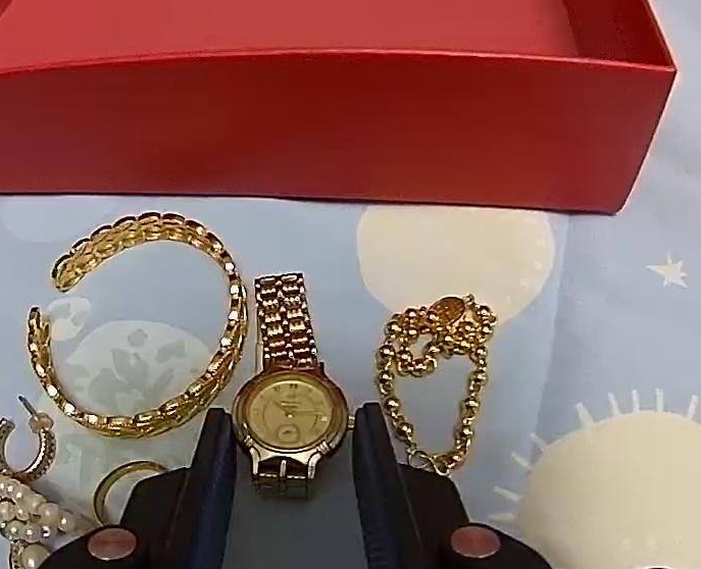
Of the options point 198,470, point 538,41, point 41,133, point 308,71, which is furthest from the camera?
point 538,41

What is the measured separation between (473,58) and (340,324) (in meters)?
0.067

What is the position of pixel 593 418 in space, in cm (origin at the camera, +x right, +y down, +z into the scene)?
(5.5, 3.0, 13.2)

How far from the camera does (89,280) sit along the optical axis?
15.7 cm

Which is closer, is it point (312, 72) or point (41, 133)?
point (312, 72)

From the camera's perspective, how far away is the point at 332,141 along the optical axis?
0.473 feet

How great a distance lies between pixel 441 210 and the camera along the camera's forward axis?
6.36 inches

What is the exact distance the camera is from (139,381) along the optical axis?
142 millimetres

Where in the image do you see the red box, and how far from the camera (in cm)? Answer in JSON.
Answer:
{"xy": [249, 140], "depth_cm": 14.6}

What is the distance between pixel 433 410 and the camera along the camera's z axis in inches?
5.36

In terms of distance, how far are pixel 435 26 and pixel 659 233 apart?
0.103 m

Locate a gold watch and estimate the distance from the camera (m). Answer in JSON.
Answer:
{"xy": [290, 415], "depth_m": 0.124}

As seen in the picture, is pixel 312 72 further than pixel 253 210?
No

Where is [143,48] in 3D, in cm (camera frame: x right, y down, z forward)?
(-7.3, -8.5, 20.5)

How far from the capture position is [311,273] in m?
0.154

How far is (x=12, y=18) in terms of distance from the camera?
226mm

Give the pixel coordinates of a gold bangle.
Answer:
(138, 340)

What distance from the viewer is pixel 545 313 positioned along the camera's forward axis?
146mm

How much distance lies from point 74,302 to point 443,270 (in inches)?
3.75

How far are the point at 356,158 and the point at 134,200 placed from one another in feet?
0.216

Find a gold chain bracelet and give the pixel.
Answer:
[437,375]
